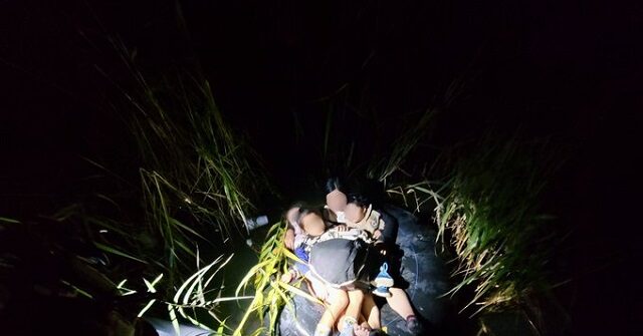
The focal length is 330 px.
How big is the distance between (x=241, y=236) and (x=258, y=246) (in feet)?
0.38

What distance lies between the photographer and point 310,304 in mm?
1448

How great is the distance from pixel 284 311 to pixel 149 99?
1.06 m

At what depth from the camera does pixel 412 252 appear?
1616 millimetres

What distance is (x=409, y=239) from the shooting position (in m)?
1.67

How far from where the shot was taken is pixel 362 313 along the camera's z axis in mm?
1369

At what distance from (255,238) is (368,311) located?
2.30ft

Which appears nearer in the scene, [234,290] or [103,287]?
[103,287]

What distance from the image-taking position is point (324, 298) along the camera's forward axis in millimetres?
1439

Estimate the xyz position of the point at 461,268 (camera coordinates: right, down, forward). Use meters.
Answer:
(0.68, 0.48, 1.60)

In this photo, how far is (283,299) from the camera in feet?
4.76

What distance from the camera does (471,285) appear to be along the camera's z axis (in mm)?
1523

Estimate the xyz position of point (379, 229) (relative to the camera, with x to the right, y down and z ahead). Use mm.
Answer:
(286, 303, 1638)

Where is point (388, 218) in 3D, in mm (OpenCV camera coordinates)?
(336, 253, 1666)

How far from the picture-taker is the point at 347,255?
1342 millimetres

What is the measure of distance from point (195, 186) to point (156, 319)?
0.58 m

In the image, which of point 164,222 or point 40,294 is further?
point 164,222

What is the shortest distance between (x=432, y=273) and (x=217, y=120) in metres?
1.22

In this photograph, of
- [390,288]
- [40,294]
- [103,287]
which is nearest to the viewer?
[40,294]

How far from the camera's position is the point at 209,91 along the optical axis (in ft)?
4.63

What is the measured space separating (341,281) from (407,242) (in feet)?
1.60

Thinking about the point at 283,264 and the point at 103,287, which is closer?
the point at 103,287

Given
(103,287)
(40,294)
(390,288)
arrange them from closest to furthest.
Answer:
(40,294) < (103,287) < (390,288)
